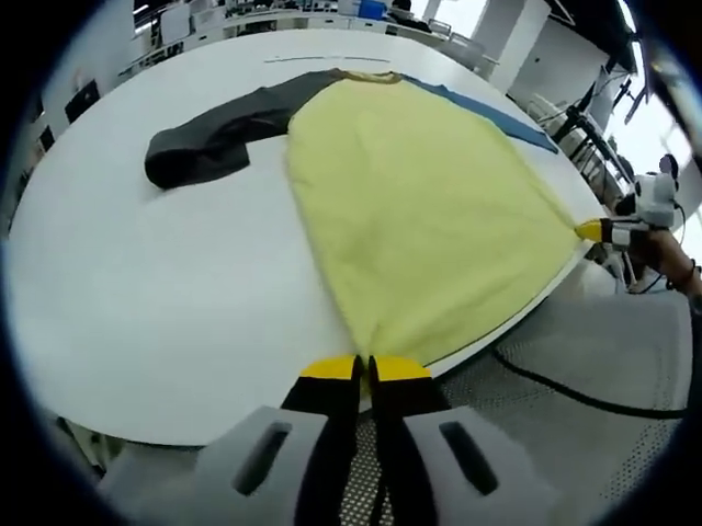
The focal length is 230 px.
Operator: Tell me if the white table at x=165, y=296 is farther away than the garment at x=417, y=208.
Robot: No.
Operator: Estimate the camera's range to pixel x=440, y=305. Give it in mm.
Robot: 146 mm.
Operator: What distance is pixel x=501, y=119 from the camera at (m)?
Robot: 0.361 m.
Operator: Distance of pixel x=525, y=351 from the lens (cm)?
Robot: 14.7 cm.
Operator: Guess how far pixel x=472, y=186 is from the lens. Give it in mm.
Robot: 213 mm.
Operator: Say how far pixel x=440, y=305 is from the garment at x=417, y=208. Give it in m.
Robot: 0.080 m.
